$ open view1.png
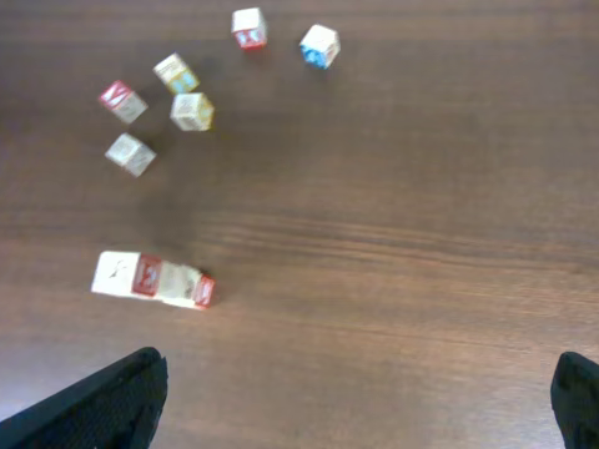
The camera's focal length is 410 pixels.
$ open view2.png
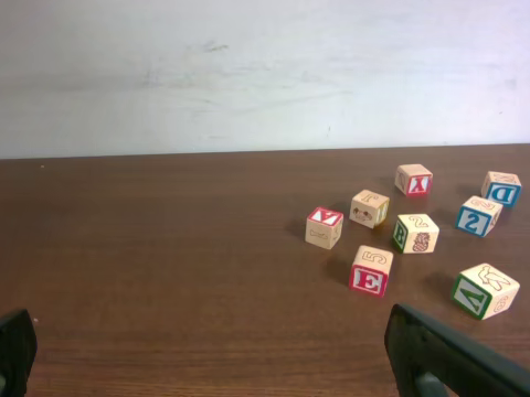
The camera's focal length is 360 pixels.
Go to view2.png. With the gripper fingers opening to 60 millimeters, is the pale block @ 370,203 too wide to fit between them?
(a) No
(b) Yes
a
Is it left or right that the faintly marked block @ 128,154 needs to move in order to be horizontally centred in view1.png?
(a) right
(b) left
a
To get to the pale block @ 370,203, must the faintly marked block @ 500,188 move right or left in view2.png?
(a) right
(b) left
b
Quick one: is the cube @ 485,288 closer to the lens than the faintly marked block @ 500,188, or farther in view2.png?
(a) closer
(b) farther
a
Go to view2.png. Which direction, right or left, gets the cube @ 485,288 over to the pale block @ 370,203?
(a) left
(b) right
a
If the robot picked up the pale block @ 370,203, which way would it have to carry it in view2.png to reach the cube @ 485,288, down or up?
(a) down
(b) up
a
